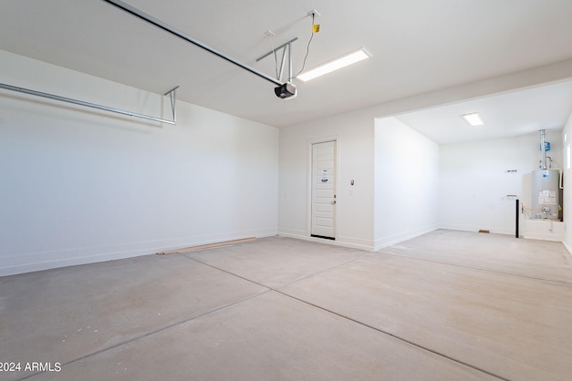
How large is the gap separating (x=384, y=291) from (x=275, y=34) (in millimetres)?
3255

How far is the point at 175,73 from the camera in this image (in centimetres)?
391

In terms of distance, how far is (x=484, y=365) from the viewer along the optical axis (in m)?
1.67

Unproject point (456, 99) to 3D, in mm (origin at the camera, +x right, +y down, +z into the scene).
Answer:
(2883, -1535, 4218)

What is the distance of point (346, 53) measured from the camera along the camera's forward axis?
3267mm

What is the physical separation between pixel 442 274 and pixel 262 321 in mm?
2780

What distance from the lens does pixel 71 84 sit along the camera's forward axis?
3881mm

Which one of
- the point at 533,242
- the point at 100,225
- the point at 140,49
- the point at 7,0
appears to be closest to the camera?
the point at 7,0

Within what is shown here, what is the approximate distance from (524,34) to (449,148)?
663 cm

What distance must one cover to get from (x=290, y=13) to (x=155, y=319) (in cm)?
322

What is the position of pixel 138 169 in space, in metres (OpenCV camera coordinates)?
(-2.66, -0.37, 4.53)

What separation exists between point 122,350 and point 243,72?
3.60 m

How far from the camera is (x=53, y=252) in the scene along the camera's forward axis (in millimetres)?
3728

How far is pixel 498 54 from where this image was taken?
3.22 metres

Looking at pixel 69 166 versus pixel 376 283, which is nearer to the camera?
pixel 376 283

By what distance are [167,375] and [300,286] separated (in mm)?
1752

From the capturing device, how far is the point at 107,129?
421 cm

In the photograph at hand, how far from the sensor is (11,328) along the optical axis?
6.85 ft

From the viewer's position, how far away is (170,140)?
16.2ft

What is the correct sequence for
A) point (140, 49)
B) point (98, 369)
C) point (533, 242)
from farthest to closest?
1. point (533, 242)
2. point (140, 49)
3. point (98, 369)

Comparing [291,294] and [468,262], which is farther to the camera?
[468,262]

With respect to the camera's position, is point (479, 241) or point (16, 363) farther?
point (479, 241)

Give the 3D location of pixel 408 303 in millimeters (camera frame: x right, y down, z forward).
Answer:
(1267, 1175, 2595)
